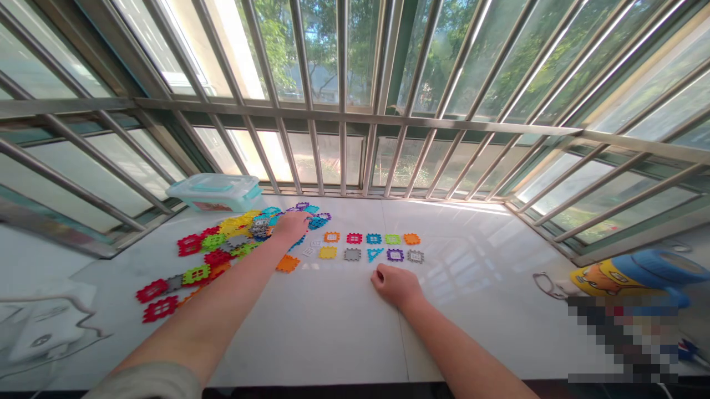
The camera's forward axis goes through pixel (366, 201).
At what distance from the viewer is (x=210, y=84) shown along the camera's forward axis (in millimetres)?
1455

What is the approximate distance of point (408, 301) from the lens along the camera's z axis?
1.272ft

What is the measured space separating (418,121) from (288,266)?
27.34 inches

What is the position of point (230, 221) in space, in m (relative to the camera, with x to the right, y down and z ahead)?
(-0.483, 0.092, 0.610)

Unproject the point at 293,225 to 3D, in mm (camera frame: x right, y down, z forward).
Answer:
(-203, 86, 477)

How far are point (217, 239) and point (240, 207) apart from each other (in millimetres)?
164

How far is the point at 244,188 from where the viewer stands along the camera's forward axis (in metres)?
0.634

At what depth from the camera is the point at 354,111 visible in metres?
0.551

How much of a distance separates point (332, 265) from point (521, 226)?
0.868 m

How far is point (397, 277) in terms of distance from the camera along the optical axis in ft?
1.378

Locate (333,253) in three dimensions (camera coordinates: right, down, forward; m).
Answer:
(-0.101, 0.209, 0.535)

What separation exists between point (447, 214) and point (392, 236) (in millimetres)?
479

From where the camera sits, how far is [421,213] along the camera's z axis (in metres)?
0.921

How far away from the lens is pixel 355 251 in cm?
54.8

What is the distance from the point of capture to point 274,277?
45.8 cm

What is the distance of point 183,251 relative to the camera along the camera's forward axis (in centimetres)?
51.1
